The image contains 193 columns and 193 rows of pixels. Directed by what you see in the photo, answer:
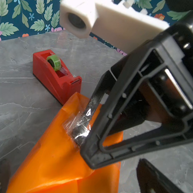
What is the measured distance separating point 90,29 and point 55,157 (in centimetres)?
11.4

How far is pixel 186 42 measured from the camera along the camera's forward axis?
0.092 meters

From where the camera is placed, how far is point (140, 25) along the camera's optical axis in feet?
0.370

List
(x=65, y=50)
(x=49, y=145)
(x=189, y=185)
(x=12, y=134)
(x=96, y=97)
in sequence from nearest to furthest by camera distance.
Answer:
1. (x=49, y=145)
2. (x=96, y=97)
3. (x=12, y=134)
4. (x=189, y=185)
5. (x=65, y=50)

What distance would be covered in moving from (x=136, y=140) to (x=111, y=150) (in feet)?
0.062

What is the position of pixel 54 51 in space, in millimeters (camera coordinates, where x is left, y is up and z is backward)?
(169, 166, -490)

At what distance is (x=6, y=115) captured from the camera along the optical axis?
25.7 centimetres

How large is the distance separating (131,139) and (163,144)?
0.020 meters

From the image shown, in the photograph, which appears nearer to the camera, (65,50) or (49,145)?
(49,145)

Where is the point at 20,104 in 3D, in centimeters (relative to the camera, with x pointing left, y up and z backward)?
(18.1, -1.8, -28.7)

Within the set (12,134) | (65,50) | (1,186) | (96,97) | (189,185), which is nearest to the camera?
(1,186)

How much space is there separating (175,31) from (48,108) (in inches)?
11.00

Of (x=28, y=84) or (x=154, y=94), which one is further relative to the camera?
(x=28, y=84)

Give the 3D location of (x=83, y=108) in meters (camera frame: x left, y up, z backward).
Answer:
(0.017, -0.014, -0.161)

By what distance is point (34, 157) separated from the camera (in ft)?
0.358

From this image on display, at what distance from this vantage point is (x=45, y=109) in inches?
11.84

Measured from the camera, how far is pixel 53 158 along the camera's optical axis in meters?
0.114

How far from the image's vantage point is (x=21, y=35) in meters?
0.510

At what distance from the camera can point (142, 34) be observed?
119 millimetres

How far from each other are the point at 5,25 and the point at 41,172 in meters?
0.548

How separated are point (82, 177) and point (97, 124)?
51mm

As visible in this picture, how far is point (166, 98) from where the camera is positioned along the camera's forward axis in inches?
3.84
